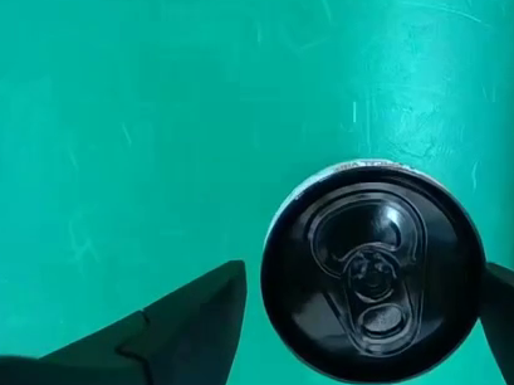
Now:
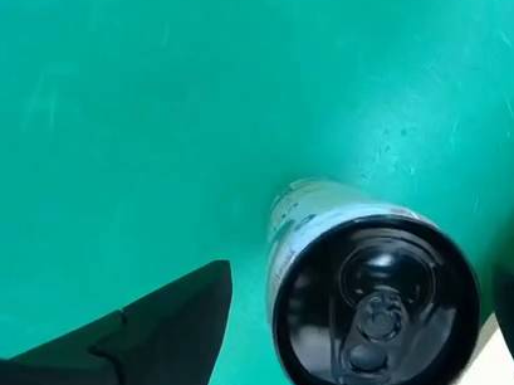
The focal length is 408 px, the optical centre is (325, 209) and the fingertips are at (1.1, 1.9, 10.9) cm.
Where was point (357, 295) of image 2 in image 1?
[339, 260]
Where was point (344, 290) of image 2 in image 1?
[321, 258]
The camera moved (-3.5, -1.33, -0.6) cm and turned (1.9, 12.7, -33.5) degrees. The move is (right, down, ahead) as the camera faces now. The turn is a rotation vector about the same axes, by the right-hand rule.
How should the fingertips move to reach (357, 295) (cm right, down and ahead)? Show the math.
In image 1: (339, 260)
Lens distortion: small
Corrected for the turn = (339, 260) rotated by (-1.9, -12.7, 33.5) degrees = (217, 247)
Disparity in x = 217 - 357 = -140 px
Pixels from centre = 217 - 325 = -108 px
Depth = (focal length * move right - pixels from centre * move ahead) / disparity = (408 * (-3.5) - (-108) * (-0.6)) / (-140) = (-1428 - 64.8) / (-140) = -1492.8 / (-140) = 10.7 cm
Right of the camera = (x - centre x) * depth / focal length = (357 - 325) * 10.7 / 408 = 0.8 cm
Down from the camera = (y - centre y) * depth / focal length = (295 - 209) * 10.7 / 408 = 2.3 cm
From the fingertips = (right, down, depth) - fingertips = (0.8, 2.3, 10.7) - (1.1, 1.9, 10.9) = (-0.3, 0.4, -0.2) cm
Between the fingers? yes
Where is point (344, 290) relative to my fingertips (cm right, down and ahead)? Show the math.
In image 1: (321, 258)
Lens distortion: small
Corrected for the turn = (321, 258) rotated by (-1.9, -12.7, 33.5) degrees = (202, 236)
Disparity in x = 202 - 344 = -142 px
Pixels from centre = 202 - 325 = -123 px
Depth = (focal length * move right - pixels from centre * move ahead) / disparity = (408 * (-3.5) - (-123) * (-0.6)) / (-142) = (-1428 - 73.8) / (-142) = -1501.8 / (-142) = 10.6 cm
Right of the camera = (x - centre x) * depth / focal length = (344 - 325) * 10.6 / 408 = 0.5 cm
Down from the camera = (y - centre y) * depth / focal length = (290 - 209) * 10.6 / 408 = 2.1 cm
From the fingertips = (right, down, depth) - fingertips = (0.5, 2.1, 10.6) - (1.1, 1.9, 10.9) = (-0.6, 0.2, -0.3) cm
Between the fingers? yes
